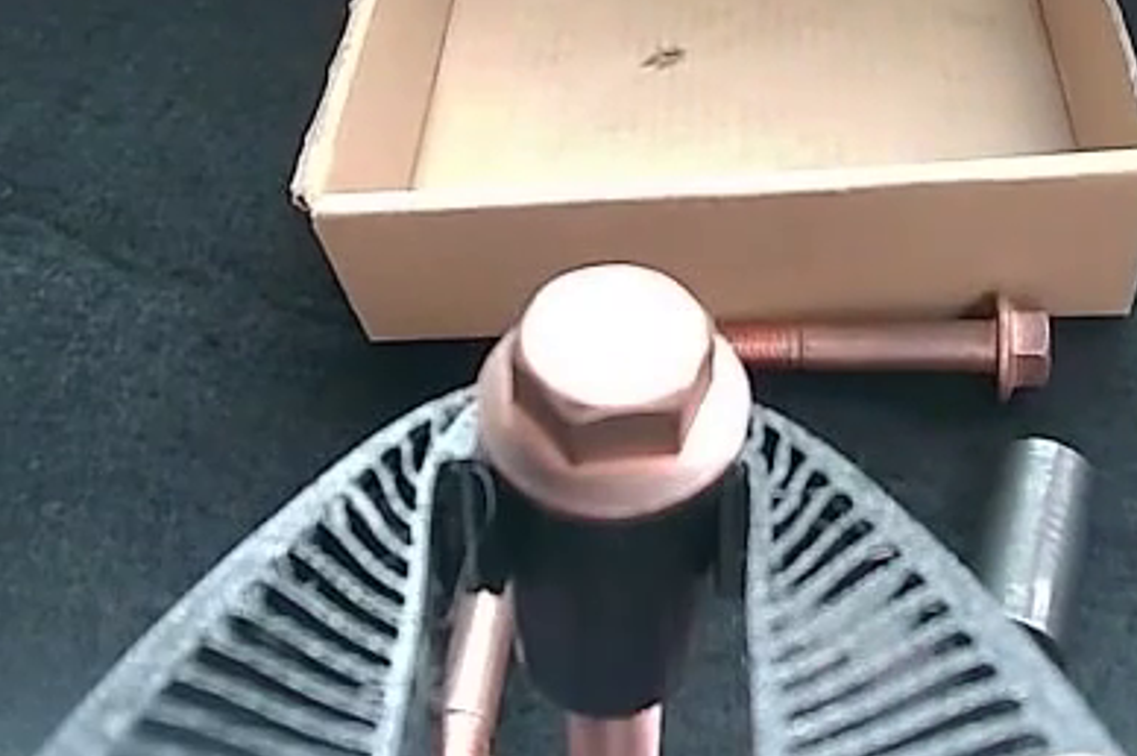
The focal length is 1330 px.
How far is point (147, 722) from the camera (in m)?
0.09
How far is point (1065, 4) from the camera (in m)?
0.30
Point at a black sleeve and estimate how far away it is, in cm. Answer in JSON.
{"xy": [590, 622], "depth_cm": 12.3}
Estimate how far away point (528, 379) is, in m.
0.11
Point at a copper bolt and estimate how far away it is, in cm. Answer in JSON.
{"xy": [610, 370], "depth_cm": 11.0}
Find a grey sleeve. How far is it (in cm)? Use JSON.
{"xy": [1041, 528], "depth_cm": 22.9}
